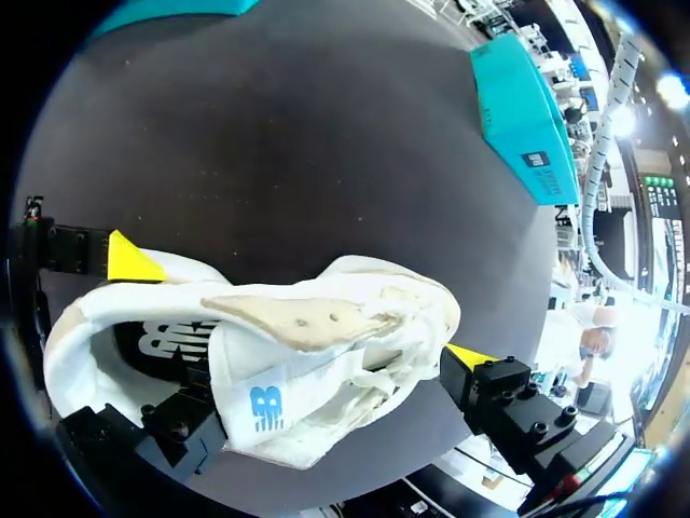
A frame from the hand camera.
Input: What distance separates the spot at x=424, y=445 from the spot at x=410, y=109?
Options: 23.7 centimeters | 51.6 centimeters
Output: 51.6 centimeters
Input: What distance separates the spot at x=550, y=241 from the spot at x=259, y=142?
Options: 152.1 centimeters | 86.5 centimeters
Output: 86.5 centimeters
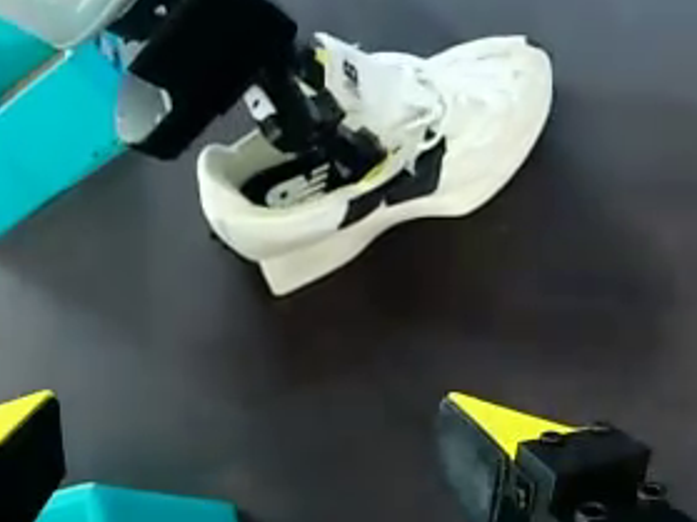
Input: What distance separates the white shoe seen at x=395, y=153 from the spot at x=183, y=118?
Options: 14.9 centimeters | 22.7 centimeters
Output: 14.9 centimeters
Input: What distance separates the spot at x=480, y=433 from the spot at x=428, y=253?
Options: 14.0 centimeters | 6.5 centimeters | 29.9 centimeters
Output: 29.9 centimeters
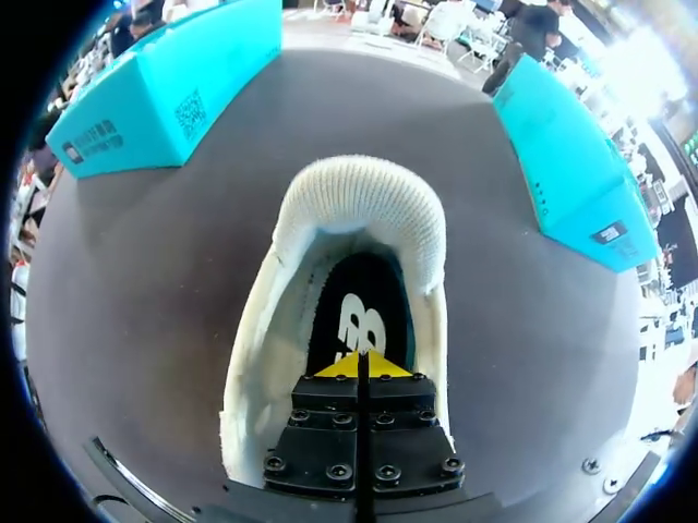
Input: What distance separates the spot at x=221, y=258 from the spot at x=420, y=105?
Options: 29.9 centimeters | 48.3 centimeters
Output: 29.9 centimeters
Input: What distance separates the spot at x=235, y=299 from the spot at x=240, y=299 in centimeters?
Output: 0.4 centimeters
